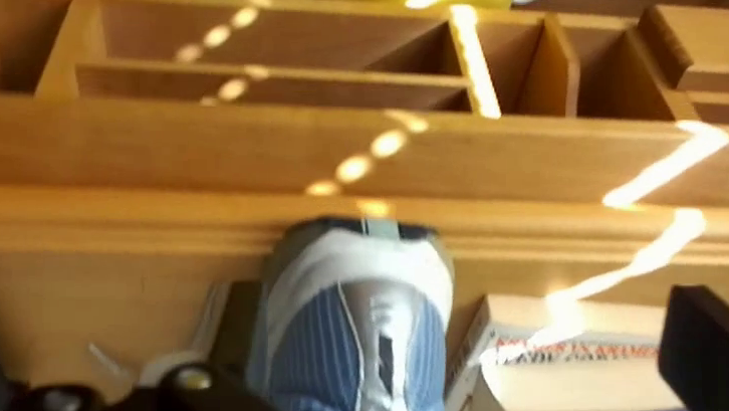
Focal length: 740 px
What's the camera depth reading for the shoe at [367, 347]?
=> About 264 mm from the camera.
What's the z-distance of the surface at [433, 148] from the camera?
=> Its depth is about 360 mm.
How far from the surface at [430, 44] is the surface at [611, 300]?
=> Roughly 261 mm in a straight line.
Figure out the depth difference between the surface at [430, 44] and the closer surface at [611, 300]
=> The surface at [430, 44] is farther by 182 mm.
Looking at this photo, what's the depth of the surface at [210, 161]?
=> Roughly 339 mm.
